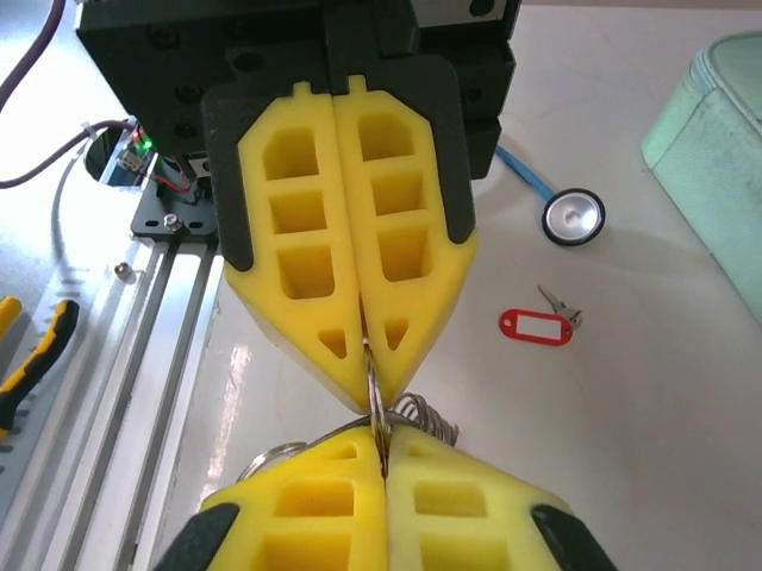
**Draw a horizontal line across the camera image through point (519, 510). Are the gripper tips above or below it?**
Above.

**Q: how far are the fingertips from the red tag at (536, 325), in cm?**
25.3 centimeters.

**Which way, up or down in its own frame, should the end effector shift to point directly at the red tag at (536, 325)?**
Down.

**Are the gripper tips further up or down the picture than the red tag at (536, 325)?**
Down.

